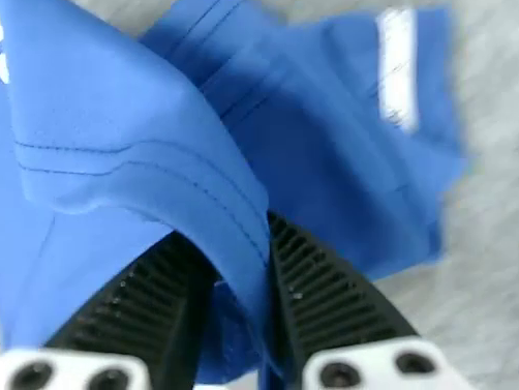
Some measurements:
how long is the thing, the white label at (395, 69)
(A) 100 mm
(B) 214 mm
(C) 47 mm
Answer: C
